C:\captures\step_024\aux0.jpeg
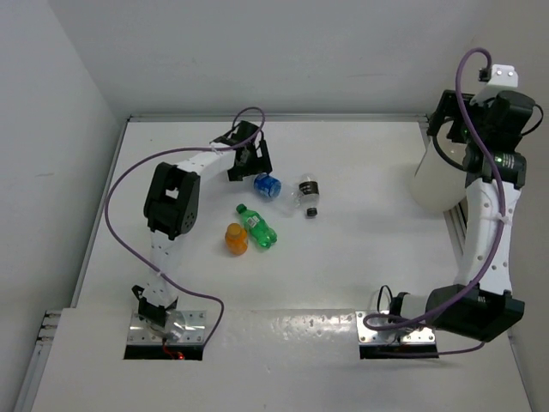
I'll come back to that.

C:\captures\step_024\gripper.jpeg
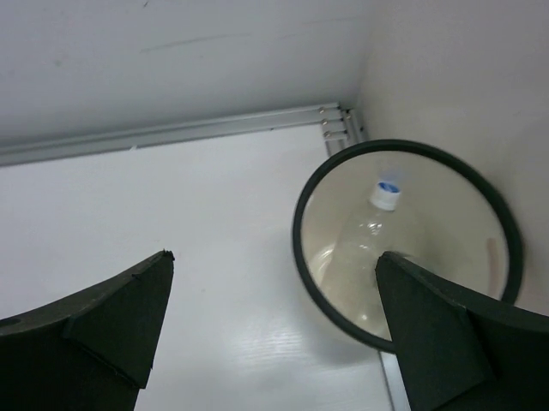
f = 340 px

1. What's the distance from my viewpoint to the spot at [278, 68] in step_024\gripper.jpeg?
Roughly 58.7 cm
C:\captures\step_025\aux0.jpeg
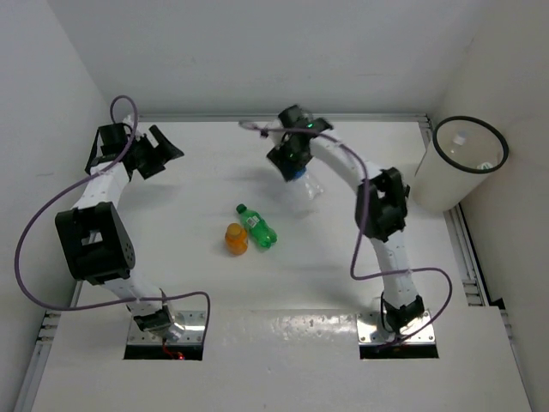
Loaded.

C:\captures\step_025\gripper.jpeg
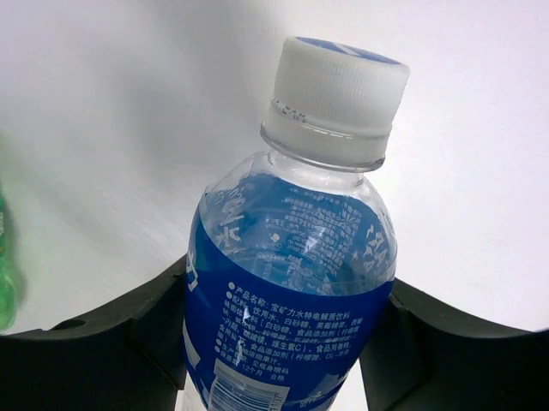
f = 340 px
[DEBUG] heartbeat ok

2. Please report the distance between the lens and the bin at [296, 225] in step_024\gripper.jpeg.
Roughly 29.0 cm
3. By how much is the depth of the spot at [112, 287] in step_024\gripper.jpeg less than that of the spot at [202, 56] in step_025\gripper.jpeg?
10.5 cm
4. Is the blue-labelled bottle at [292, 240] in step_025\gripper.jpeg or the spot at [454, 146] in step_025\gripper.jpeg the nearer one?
The blue-labelled bottle at [292, 240] in step_025\gripper.jpeg
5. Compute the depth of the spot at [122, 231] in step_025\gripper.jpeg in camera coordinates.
Roughly 24.1 cm
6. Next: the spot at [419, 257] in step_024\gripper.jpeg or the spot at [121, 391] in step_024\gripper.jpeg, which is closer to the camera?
The spot at [121, 391] in step_024\gripper.jpeg
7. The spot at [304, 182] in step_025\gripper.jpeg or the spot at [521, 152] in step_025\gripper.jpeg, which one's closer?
The spot at [304, 182] in step_025\gripper.jpeg
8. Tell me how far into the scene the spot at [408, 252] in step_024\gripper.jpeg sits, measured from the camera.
Roughly 38.4 cm
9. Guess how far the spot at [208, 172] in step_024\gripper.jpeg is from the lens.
Roughly 59.7 cm
